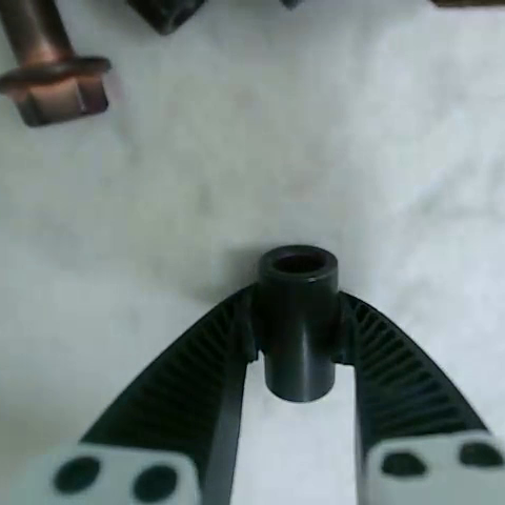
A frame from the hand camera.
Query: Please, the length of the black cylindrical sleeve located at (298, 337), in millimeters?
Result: 43 millimeters or so.
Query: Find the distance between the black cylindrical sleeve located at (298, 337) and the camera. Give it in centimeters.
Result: 12.2 centimeters.
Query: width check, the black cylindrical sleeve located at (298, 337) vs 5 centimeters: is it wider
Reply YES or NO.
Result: NO
